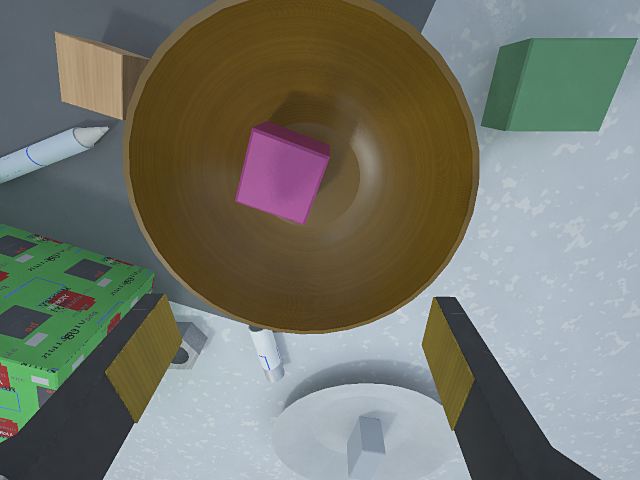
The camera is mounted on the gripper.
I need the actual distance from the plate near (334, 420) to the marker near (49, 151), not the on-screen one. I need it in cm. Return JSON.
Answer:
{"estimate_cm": 34.6}
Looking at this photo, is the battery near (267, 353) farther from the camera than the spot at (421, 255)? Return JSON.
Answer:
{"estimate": true}
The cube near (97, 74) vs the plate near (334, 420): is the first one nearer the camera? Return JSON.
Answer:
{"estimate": true}
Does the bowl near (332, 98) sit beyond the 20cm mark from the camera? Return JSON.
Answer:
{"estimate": false}
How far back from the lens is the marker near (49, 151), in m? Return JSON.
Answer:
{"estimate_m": 0.179}
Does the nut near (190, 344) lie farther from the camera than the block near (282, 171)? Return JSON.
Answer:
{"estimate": true}
